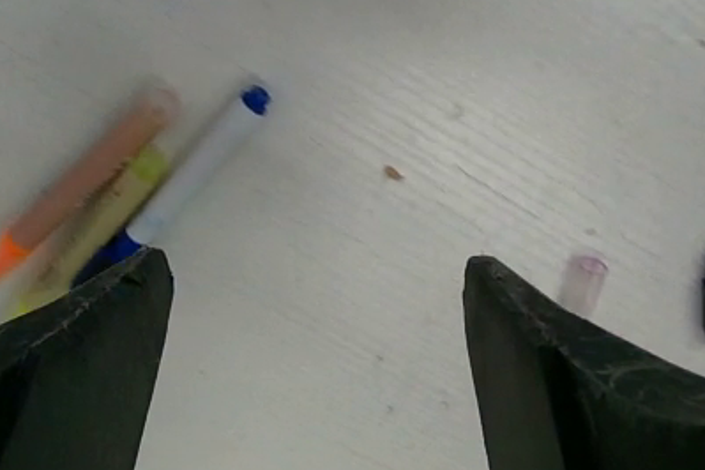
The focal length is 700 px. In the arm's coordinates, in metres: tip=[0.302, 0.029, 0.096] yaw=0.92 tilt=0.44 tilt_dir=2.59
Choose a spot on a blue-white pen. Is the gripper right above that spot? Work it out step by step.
Blue-white pen: at (239, 119)
Going straight down, the gripper lands at: (335, 132)
Offset right in the picture ≈ -0.031 m
Offset up in the picture ≈ 0.006 m
Picture right, in the arm's axes = (cos(yaw), sin(yaw)) = (cos(0.92), sin(0.92)) = (0.606, 0.796)
Picture up, in the arm's axes = (-sin(yaw), cos(yaw)) = (-0.796, 0.606)
Move = offset right * picture right + offset up * picture up = -0.031 * (0.606, 0.796) + 0.006 * (-0.796, 0.606) = (-0.024, -0.021) m
New position = tip + move = (0.302, 0.029) + (-0.024, -0.021) = (0.278, 0.008) m
Distance to move = sqrt((-0.024)^2 + (-0.021)^2) = 0.032 m
Lined up (within 0.02 m)? 0.032 >= 0.02, so no
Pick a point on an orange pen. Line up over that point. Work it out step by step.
Orange pen: at (152, 110)
Going straight down, the gripper lands at: (335, 132)
Offset right in the picture ≈ -0.058 m
Offset up in the picture ≈ 0.009 m
Picture right, in the arm's axes = (cos(yaw), sin(yaw)) = (cos(0.92), sin(0.92)) = (0.606, 0.796)
Picture up, in the arm's axes = (-sin(yaw), cos(yaw)) = (-0.796, 0.606)
Move = offset right * picture right + offset up * picture up = -0.058 * (0.606, 0.796) + 0.009 * (-0.796, 0.606) = (-0.042, -0.041) m
New position = tip + move = (0.302, 0.029) + (-0.042, -0.041) = (0.260, -0.012) m
Distance to move = sqrt((-0.042)^2 + (-0.041)^2) = 0.059 m
Lined up already (within 0.02 m)? 0.059 >= 0.02, so no
